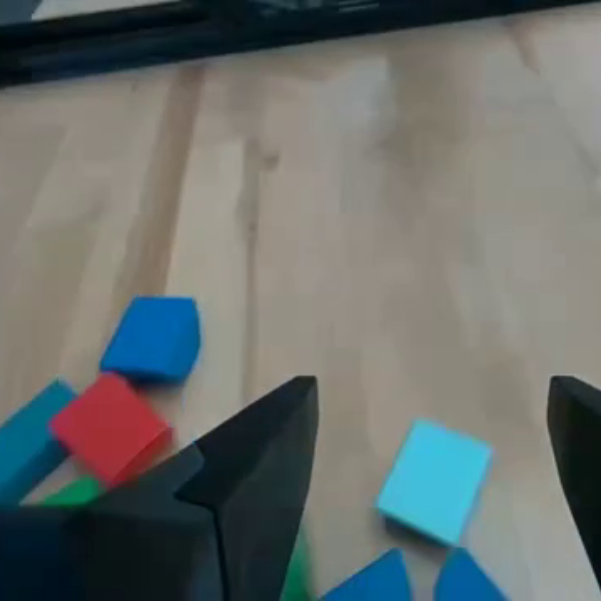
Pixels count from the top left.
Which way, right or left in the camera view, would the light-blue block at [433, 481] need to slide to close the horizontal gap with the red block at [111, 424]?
Left.
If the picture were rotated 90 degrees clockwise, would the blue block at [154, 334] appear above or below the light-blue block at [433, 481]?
Above.
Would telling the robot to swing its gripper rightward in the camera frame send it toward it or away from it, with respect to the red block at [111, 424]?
Away from it.
